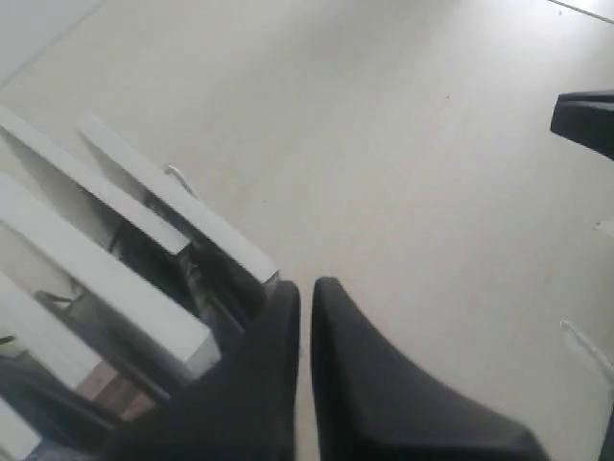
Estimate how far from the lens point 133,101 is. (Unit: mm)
550
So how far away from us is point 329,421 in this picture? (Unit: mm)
86
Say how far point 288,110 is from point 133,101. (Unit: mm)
180
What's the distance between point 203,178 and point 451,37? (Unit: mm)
347
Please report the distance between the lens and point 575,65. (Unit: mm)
553
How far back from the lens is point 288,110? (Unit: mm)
535
